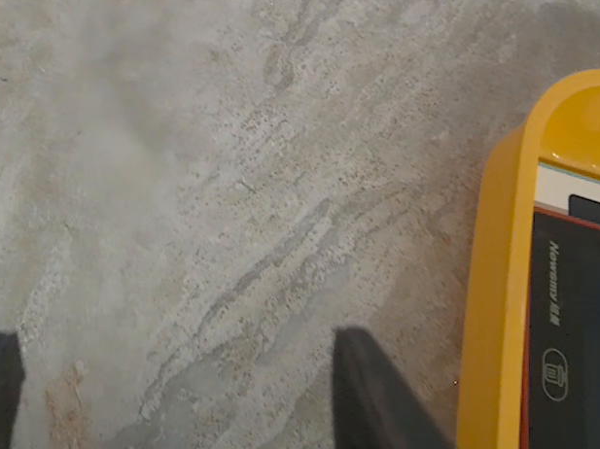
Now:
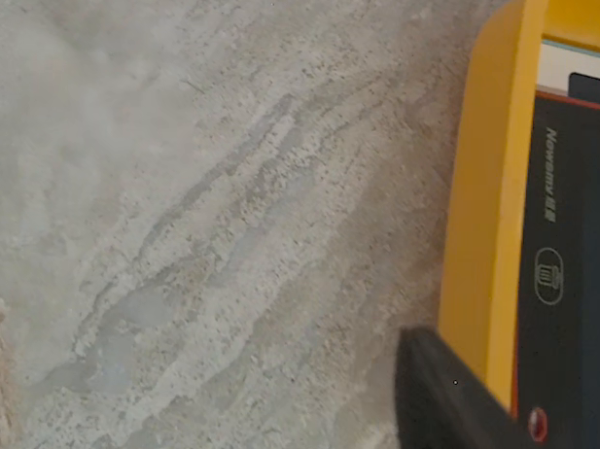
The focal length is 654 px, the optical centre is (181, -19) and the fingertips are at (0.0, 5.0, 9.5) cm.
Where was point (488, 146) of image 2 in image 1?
[497, 253]
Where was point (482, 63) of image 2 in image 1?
[492, 181]
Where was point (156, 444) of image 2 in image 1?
out of view
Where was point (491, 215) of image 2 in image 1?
[499, 314]
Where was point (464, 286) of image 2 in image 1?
[479, 373]
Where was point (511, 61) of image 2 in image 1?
[513, 180]
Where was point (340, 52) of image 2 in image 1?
[371, 165]
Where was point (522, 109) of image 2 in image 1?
[523, 222]
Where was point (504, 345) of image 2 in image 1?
[511, 434]
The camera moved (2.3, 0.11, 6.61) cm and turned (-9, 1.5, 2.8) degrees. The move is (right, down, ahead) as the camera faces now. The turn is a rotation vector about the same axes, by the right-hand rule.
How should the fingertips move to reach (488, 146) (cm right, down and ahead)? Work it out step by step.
Match in image 1: (497, 253)
Lens distortion: small, but non-square pixels can throw off triangulation
Depth by eye ≈ 24.3 cm
Right of the camera ≈ 11.4 cm
Down from the camera ≈ 5.7 cm
Offset = (right, down, depth) - fingertips = (11.4, 5.7, 24.3) - (0.0, 5.0, 9.5) = (11.4, 0.7, 14.8) cm
Between the fingers? no
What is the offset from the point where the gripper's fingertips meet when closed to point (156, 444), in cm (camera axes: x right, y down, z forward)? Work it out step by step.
Match in image 1: out of view, so can't triangulate
Depth by eye ≈ 24.9 cm
Right of the camera ≈ -1.0 cm
Down from the camera ≈ 16.5 cm
Offset = (right, down, depth) - fingertips = (-1.0, 16.5, 24.9) - (0.0, 5.0, 9.5) = (-1.0, 11.5, 15.4) cm
Between the fingers? no
